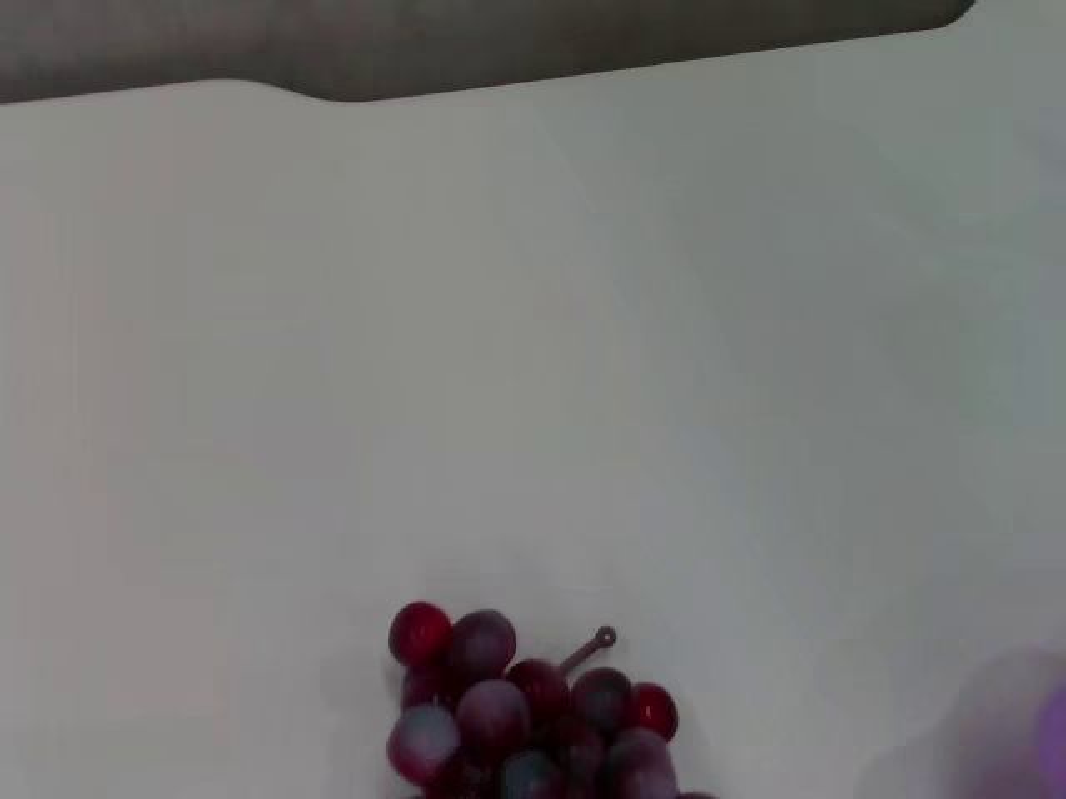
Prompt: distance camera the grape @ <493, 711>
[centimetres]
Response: 26.5

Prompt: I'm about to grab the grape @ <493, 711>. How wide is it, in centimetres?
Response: 1.8

